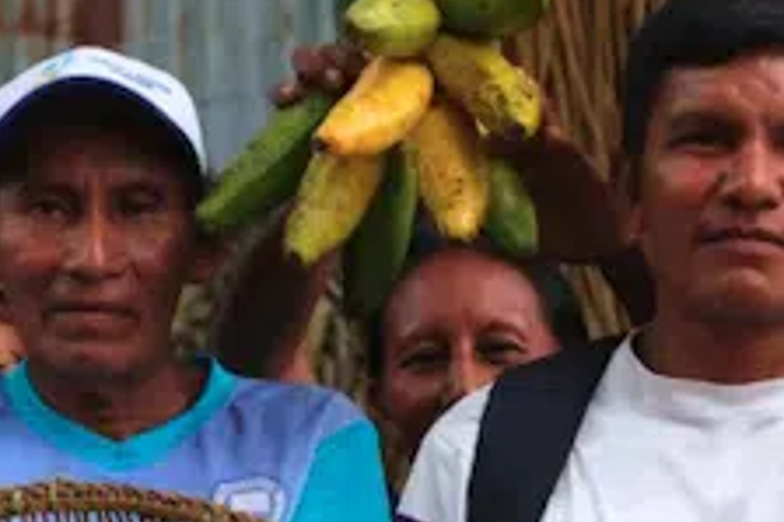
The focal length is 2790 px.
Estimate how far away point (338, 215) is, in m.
3.307
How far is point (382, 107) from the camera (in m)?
3.255
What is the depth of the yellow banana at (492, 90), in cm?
331.6
